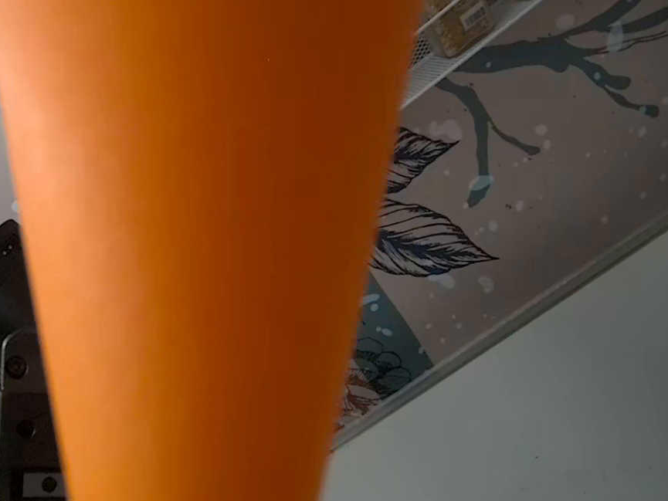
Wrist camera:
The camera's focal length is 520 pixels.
> What's the depth to the point at (436, 209)? Tell me briefly.
Roughly 29.9 inches.
> What's the camera's distance to the point at (649, 297)? Tell me briefly.
About 26.8 inches.
> The point at (406, 127) is how far from the camera? Tell me briefly.
I'd estimate 28.1 inches.
> Depth estimate for the point at (513, 408), please. Tell me briefly.
The point at (513, 408) sits about 25.4 inches away.
> Tell me the distance from the viewpoint to the point at (551, 198). Tell me briefly.
The depth is 31.5 inches.
> Judge whether the point at (569, 141) lies more than 43 inches away from the camera. True or false?
false
> If I drew a straight line from the point at (551, 198) to the point at (649, 297), how long would it be? Tell me briefly.
roughly 6.7 inches
> What's the depth to the point at (619, 201)? Tell me briefly.
32.6 inches, roughly.
